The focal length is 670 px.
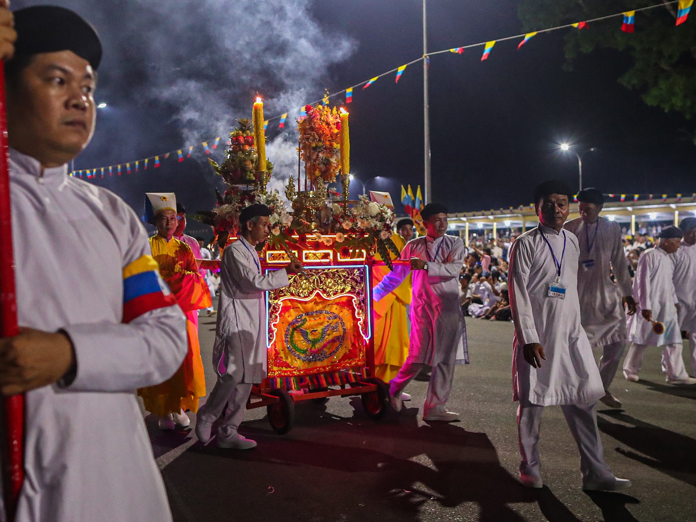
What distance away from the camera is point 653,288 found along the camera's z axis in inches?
349

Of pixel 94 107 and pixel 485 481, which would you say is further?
pixel 485 481

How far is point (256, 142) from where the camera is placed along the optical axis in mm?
6296

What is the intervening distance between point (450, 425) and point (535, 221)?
33.8 m

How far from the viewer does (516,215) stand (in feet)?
140

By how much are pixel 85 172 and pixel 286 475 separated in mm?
22702

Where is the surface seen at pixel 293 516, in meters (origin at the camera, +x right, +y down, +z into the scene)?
(-0.35, 1.63, 4.30)

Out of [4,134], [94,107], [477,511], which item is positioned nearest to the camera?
[4,134]

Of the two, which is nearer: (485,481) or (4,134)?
(4,134)

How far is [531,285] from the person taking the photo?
4.86 metres

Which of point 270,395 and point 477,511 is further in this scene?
point 270,395

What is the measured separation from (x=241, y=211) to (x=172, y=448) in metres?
2.20

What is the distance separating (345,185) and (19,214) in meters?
5.51

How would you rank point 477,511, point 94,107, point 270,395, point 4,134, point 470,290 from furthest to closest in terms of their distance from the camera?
point 470,290
point 270,395
point 477,511
point 94,107
point 4,134

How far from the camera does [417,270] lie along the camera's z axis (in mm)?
7089

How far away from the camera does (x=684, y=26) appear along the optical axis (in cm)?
1892

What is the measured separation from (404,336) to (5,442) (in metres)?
6.20

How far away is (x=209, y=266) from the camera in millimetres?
6910

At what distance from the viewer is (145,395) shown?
6355 millimetres

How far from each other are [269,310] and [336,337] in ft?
2.71

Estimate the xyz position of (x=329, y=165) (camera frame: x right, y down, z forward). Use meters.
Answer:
(-0.19, -0.97, 6.87)

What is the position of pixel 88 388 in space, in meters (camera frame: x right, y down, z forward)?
(-0.50, 0.25, 1.30)

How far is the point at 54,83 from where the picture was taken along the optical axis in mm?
1429
